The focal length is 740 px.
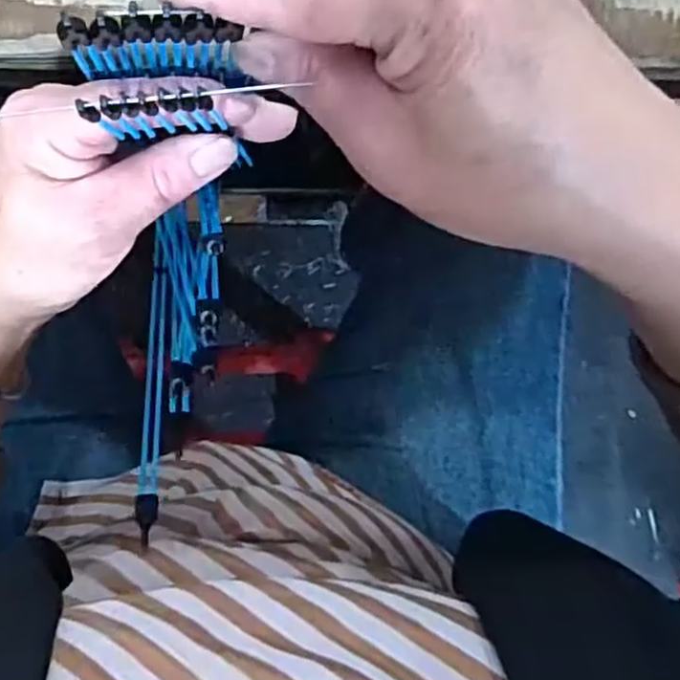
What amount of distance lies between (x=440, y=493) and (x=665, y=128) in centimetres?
30.3

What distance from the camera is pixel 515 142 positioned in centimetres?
15.6

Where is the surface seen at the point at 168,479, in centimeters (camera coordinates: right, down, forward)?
(-8.9, 6.8, 38.6)

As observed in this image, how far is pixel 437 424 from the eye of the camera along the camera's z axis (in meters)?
0.454

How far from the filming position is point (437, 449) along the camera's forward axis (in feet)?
1.484

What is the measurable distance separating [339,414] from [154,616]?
268mm

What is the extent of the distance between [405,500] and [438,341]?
9.2 centimetres

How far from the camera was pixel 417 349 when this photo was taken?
1.552ft

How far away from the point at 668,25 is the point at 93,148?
0.242m

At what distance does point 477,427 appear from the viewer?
1.498 feet

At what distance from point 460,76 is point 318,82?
0.042 meters

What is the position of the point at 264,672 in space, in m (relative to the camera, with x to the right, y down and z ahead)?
(-0.022, 0.082, 0.206)

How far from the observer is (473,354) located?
17.94 inches

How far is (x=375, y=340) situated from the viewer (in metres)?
0.490

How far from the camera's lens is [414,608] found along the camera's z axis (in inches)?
9.27

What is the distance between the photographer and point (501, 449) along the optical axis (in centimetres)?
46.0

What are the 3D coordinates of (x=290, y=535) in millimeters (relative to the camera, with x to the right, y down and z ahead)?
(-24, 77, 327)
